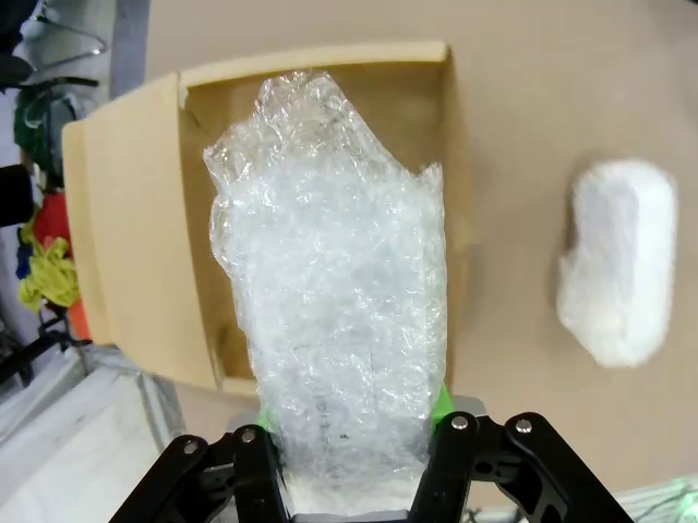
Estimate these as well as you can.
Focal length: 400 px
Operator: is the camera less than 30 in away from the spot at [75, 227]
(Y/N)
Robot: Y
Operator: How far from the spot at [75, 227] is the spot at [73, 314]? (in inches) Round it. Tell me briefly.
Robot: About 48 in.
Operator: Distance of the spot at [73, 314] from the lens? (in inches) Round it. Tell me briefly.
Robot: Close to 49 in.
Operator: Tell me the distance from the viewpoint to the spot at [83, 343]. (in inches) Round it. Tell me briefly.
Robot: Depth: 59 in.
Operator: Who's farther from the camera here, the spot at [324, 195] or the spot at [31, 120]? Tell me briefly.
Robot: The spot at [31, 120] is deeper.
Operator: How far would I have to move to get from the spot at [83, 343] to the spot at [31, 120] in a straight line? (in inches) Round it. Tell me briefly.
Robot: Straight line: 39 in.
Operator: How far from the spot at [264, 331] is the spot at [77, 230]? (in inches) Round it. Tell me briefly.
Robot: ~14 in
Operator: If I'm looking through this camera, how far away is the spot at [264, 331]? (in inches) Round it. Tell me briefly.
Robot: It's roughly 4 in from the lens.
